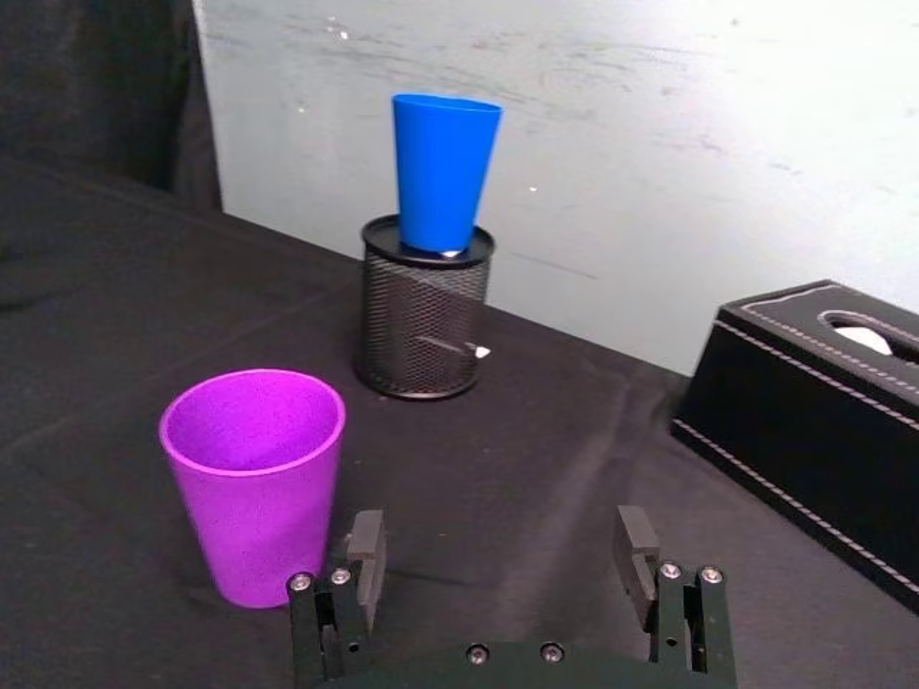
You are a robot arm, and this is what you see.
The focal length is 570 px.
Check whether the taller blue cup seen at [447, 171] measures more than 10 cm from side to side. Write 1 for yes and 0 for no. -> 0
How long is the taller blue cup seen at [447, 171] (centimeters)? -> 9.7
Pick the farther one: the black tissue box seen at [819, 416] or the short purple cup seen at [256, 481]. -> black tissue box
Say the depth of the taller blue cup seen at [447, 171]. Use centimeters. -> 31.0
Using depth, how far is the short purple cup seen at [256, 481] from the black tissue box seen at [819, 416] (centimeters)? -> 27.4
